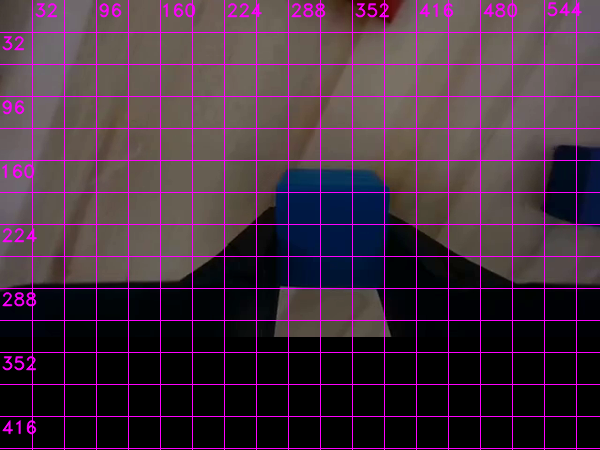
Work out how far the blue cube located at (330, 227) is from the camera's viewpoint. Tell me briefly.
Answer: Somewhere near 83 millimetres.
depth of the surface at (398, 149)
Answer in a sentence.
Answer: It's roughly 107 millimetres from the lens.
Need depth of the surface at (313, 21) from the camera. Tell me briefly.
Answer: Estimated at 104 millimetres.
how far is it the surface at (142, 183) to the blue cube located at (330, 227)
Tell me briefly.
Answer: Roughly 77 millimetres in a straight line.
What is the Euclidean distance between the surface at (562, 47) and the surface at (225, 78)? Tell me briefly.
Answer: Roughly 114 millimetres.
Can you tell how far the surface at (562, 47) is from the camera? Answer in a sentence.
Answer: It's 99 millimetres away.
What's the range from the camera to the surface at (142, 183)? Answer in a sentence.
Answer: It's 116 millimetres away.
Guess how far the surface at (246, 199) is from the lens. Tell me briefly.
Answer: 113 millimetres.
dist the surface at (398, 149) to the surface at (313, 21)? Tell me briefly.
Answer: Roughly 53 millimetres in a straight line.
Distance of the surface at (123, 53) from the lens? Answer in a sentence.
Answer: The depth is 110 millimetres.
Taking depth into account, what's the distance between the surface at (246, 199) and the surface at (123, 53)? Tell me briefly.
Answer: roughly 70 millimetres
